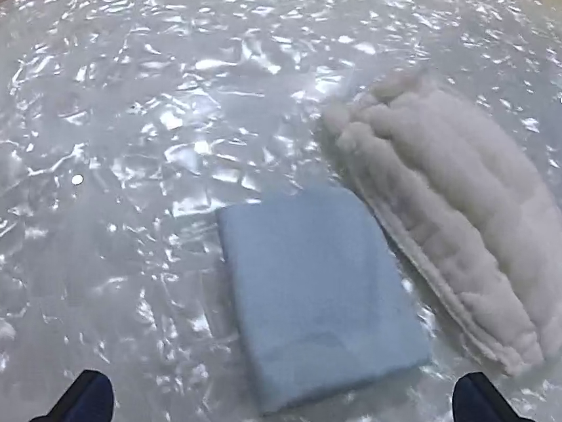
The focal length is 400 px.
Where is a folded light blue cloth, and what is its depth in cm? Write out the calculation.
Location: (315, 293)
Endpoints: (295, 193), (347, 391)
Apparent size = √((347 - 295)² + (391 - 193)²) = 205 px
True size ≈ 8.4 cm
Depth = focal length × true size / apparent size = 400 × 8.4 / 205 = 16.4 cm
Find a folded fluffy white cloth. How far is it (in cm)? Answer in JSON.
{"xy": [458, 222], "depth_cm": 16.1}
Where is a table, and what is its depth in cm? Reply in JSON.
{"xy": [44, 208], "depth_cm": 16.5}
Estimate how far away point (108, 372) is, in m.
0.144
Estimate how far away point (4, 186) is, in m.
0.166
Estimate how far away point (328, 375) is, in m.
0.141
